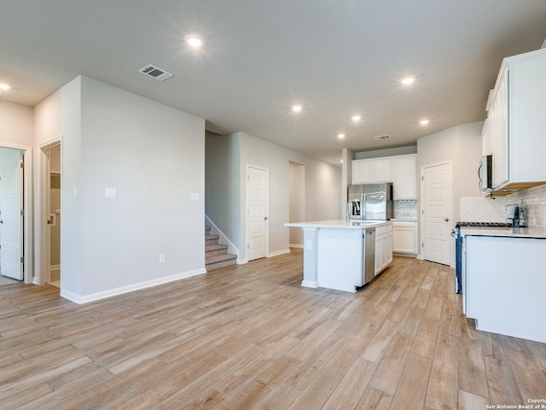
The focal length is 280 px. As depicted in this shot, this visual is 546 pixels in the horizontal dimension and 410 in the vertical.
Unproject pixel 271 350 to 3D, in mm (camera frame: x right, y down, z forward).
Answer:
(-20, 1138, 2210)

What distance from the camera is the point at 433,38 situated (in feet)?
8.90

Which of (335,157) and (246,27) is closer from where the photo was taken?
(246,27)

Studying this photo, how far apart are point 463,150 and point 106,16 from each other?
5943 millimetres

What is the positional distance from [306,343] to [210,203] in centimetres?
452

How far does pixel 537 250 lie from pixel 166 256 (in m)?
4.24

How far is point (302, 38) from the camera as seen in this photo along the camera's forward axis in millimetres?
2669

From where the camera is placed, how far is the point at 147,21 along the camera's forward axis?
93.2 inches

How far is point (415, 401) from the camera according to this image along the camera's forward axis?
1656mm

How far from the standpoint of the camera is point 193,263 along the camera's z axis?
4702mm

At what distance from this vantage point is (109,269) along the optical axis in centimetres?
353

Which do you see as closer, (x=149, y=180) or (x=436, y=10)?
(x=436, y=10)

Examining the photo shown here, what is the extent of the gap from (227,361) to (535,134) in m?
2.97

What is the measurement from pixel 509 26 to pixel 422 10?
0.89 metres

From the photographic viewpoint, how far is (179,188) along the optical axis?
177 inches

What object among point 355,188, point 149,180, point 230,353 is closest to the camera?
point 230,353

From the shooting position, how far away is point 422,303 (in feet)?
11.2

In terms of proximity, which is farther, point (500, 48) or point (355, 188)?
point (355, 188)

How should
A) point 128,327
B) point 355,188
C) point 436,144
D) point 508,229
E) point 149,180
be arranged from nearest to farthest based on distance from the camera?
point 128,327, point 508,229, point 149,180, point 436,144, point 355,188

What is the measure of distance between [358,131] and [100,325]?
5364 millimetres

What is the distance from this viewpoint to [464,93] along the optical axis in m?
4.02

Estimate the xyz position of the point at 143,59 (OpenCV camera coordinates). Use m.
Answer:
(-1.39, -1.55, 2.95)

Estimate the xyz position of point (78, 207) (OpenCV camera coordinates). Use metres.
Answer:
(-2.35, 0.03, 3.30)
